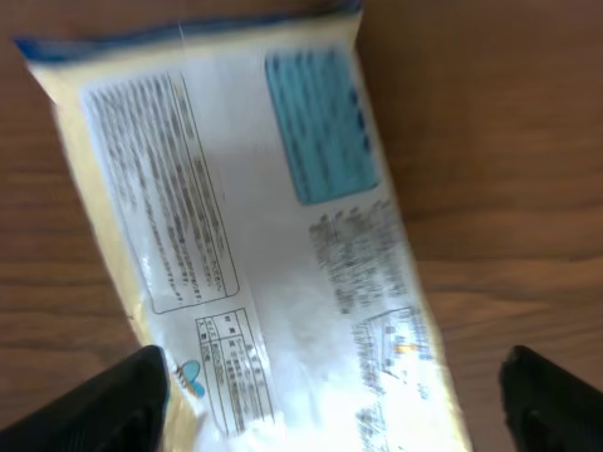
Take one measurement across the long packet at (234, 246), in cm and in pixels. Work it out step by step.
Actual span ≈ 10.9 cm
Opposite edges: (111, 277), (395, 206)
Span in pixels = √((395 − 111)² + (277 − 206)²) = 293 px
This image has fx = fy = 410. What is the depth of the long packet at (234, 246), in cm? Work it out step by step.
Depth = focal length × actual span ÷ span in pixels = 410 × 10.9 ÷ 293 = 15.3 cm
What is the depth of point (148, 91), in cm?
14.0
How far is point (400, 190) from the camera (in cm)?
19.1
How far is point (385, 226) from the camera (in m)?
0.159
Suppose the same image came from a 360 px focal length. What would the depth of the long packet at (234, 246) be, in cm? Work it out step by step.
Depth = focal length × actual span ÷ span in pixels = 360 × 10.9 ÷ 293 = 13.4 cm
